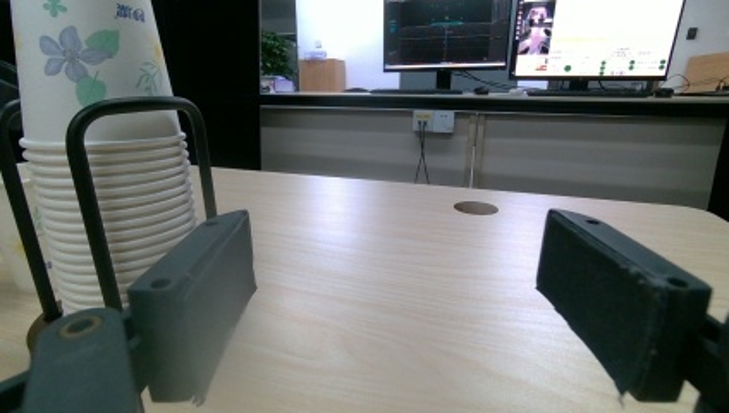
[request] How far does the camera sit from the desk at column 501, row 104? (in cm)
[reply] Roughly 142.7cm.
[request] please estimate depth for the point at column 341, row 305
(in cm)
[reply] 23.8cm.
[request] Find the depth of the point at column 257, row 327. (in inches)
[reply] Estimated at 8.5in.
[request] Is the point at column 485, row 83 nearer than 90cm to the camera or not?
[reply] No
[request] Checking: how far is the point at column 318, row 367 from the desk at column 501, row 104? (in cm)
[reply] Best guess: 143.5cm.
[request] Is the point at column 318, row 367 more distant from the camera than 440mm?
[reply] No
